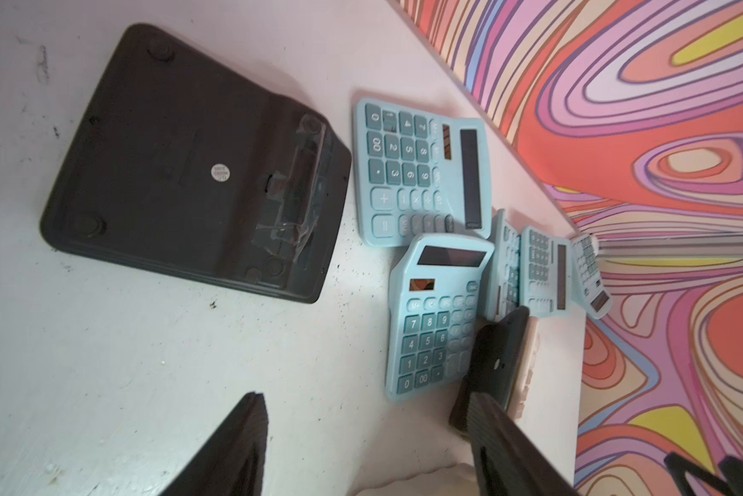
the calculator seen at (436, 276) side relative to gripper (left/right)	right
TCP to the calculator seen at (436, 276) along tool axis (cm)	16.5
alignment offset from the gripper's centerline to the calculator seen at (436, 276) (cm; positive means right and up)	[5.1, -5.3]
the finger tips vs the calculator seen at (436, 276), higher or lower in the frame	lower
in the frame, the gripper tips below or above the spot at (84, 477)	above
